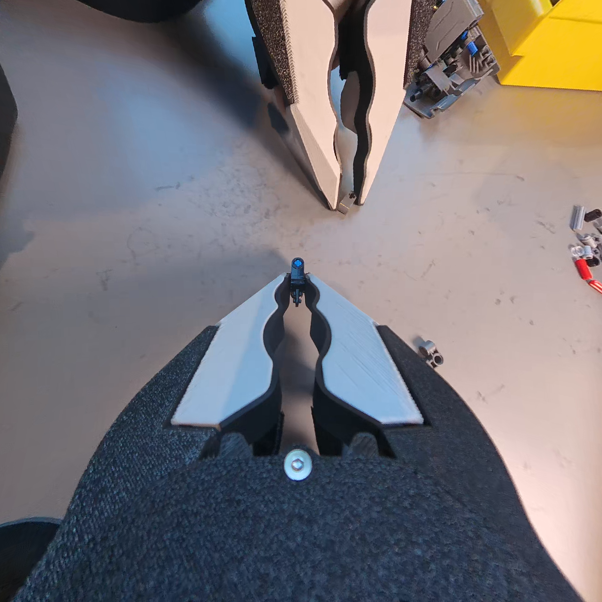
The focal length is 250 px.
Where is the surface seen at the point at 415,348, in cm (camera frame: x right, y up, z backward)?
(7.3, -3.1, -16.2)

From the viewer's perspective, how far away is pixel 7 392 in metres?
0.126

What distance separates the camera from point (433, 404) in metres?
0.068

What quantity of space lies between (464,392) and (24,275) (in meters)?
0.267

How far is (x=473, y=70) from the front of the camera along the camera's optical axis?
8.50 inches

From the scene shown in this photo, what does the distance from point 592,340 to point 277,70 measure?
269 millimetres

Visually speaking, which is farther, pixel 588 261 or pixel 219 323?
pixel 588 261

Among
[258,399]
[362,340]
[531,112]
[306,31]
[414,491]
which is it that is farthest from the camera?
[531,112]

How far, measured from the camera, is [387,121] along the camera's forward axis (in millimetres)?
148

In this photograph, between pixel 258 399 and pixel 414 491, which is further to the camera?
pixel 258 399

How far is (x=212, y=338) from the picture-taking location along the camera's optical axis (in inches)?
3.52

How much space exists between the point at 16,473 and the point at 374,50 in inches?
10.69

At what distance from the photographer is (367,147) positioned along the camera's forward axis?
15.4cm

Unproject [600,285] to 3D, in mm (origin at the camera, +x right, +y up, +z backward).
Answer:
(224, 12, -189)

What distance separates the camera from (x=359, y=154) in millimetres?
161

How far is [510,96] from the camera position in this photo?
23.4 centimetres

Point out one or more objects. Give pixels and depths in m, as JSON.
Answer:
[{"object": "blue axle pin", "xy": [298, 270], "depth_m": 0.145}]

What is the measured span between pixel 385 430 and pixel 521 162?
0.272 metres
